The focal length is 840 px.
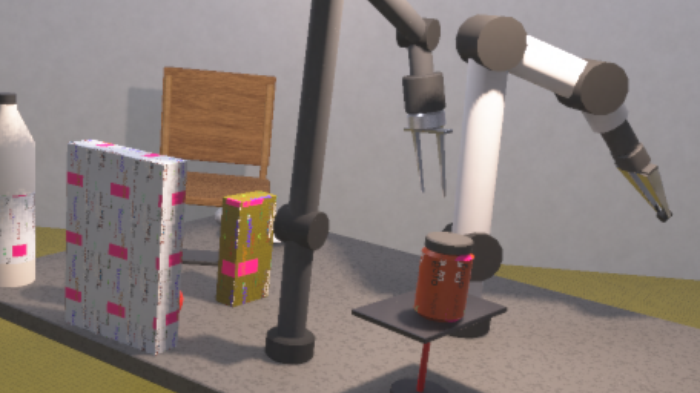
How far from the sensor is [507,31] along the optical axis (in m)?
1.251

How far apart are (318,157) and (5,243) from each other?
1.854 feet

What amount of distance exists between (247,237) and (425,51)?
44.2cm

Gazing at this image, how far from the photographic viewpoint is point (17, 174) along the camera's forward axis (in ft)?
4.298

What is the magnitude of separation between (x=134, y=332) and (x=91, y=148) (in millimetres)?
265

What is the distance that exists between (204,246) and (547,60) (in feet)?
2.542

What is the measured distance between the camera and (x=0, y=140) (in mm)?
1292

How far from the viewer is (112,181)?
1139 mm

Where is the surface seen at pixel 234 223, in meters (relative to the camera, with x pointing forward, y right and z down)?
(1.341, -0.187, 0.043)

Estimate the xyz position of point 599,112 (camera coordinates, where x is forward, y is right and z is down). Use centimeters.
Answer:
(130.0, 37.5, -12.5)

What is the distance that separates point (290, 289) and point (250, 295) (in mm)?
254

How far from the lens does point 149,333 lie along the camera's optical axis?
1148 mm

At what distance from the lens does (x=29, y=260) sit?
53.61 inches

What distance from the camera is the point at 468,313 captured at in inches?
42.88

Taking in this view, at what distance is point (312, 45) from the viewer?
110.2cm

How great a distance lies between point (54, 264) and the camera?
58.12 inches

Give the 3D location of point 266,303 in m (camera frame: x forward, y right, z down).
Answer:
(1.406, -0.142, 0.181)
